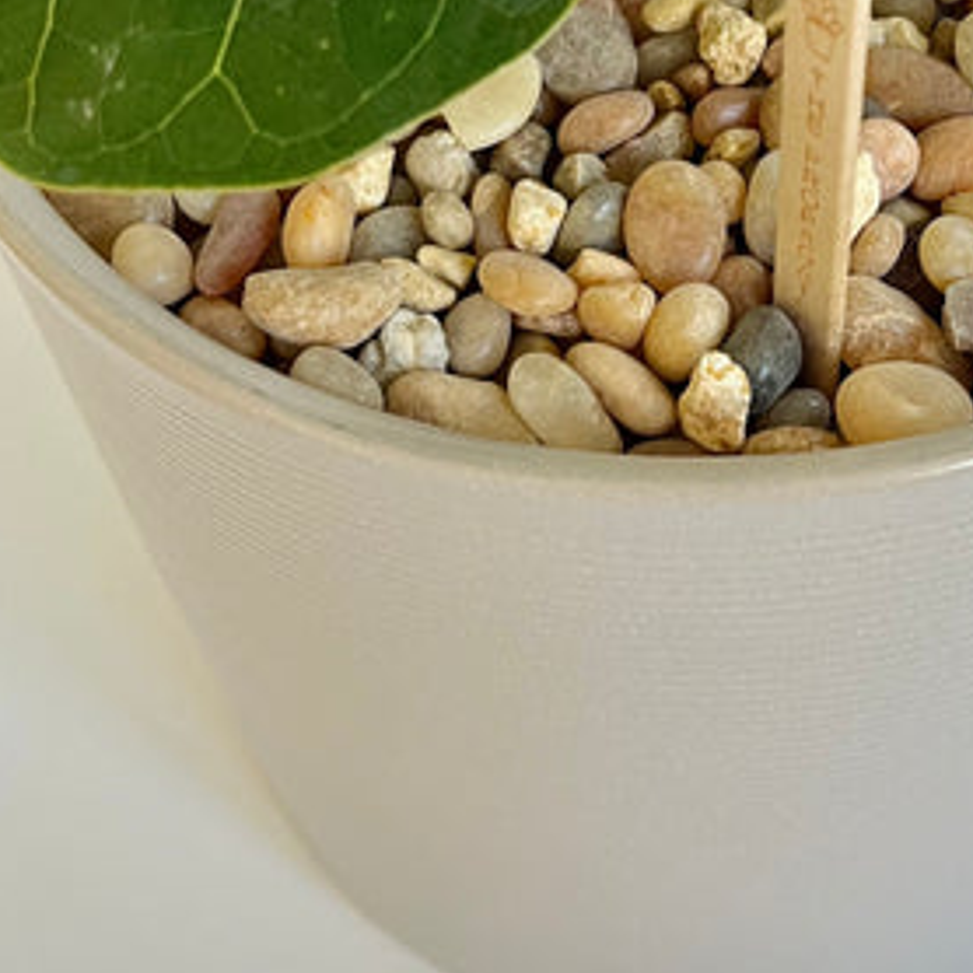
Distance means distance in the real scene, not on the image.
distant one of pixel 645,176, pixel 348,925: pixel 348,925
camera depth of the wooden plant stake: 51.6 centimetres
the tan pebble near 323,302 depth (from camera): 53.6 centimetres
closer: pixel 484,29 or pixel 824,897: pixel 484,29
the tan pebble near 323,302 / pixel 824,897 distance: 12.0 centimetres
